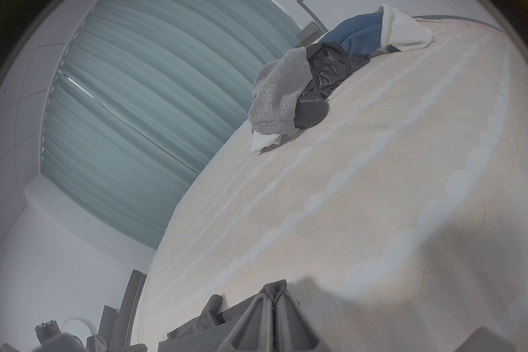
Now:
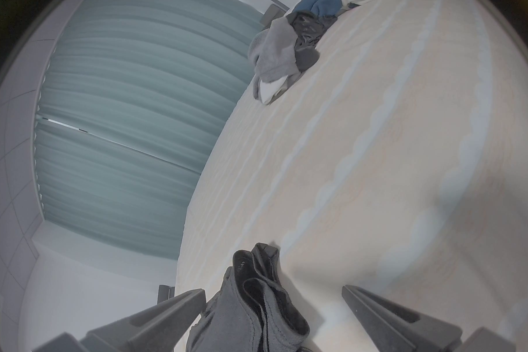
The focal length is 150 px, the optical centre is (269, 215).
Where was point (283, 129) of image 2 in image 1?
[249, 212]
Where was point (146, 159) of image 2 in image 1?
[149, 147]
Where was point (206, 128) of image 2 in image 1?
[215, 132]
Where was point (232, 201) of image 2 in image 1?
[195, 254]
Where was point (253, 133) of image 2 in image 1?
[235, 182]
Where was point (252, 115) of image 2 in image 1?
[246, 153]
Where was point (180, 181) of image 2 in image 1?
[178, 177]
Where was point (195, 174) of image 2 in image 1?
[194, 173]
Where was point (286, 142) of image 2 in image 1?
[243, 236]
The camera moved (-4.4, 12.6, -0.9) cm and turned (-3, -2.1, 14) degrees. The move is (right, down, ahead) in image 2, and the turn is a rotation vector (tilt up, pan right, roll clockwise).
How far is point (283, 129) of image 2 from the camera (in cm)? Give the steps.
In image 1: (249, 212)
Lens distortion: too large to triangulate
Estimated depth ≈ 21.7 cm
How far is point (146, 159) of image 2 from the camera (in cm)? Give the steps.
In image 1: (149, 147)
Lens distortion: too large to triangulate
Estimated depth ≈ 120.5 cm
